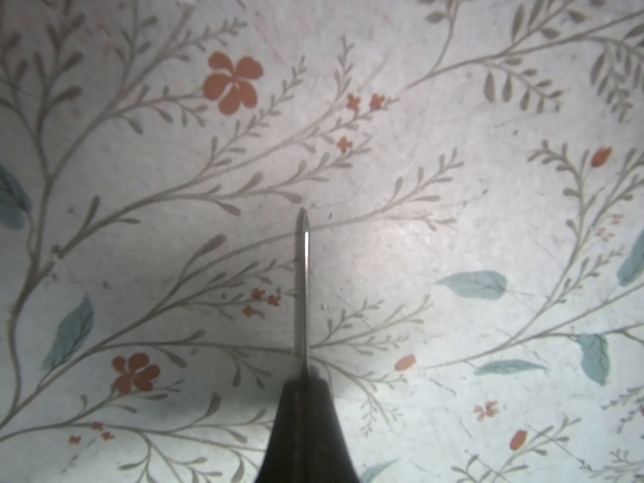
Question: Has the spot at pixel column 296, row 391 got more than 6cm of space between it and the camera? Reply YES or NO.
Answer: YES

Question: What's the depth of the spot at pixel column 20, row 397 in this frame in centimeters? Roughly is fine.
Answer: 8cm

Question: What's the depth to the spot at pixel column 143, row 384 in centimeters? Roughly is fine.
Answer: 8cm

